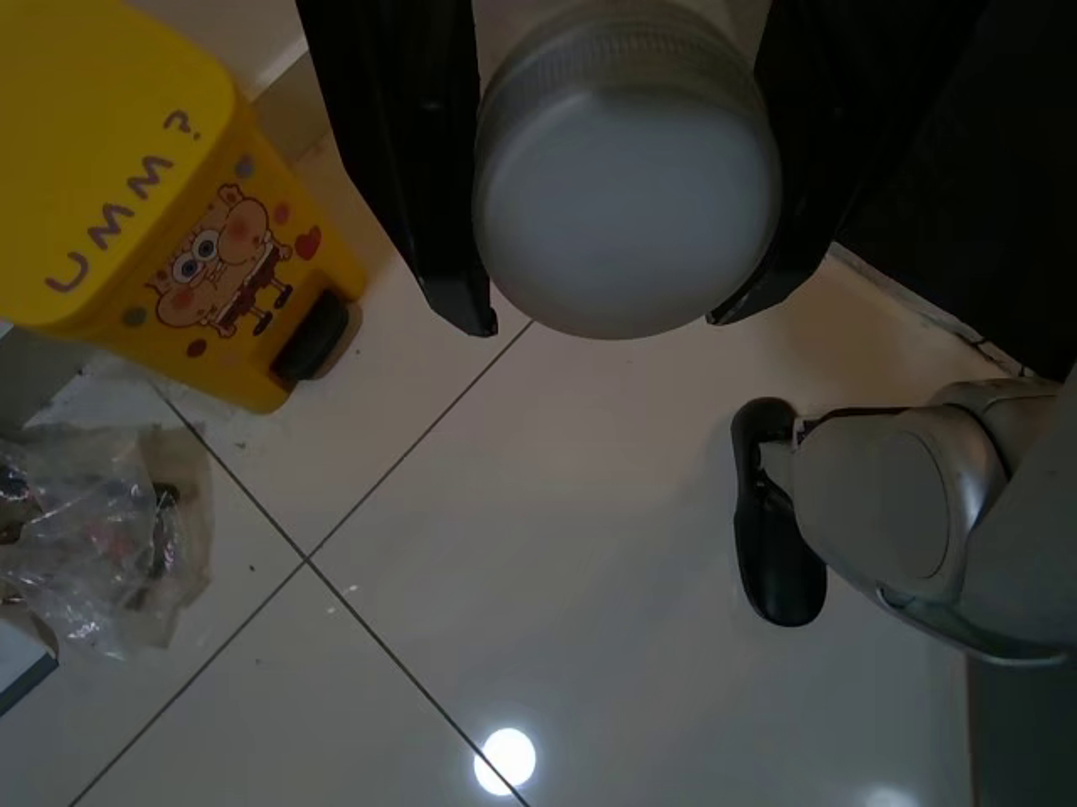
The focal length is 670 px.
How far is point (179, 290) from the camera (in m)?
0.48
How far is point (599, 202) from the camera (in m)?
0.07
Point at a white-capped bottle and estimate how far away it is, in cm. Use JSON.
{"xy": [626, 185], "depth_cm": 7.3}
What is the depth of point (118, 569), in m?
0.60
